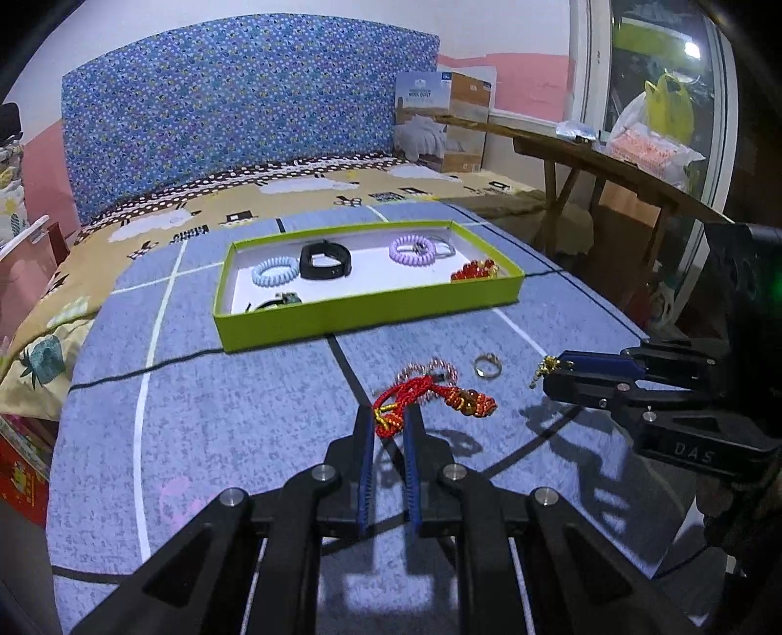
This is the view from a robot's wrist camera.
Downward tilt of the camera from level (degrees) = 37
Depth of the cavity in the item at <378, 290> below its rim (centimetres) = 3
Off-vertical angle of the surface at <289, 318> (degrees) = 0
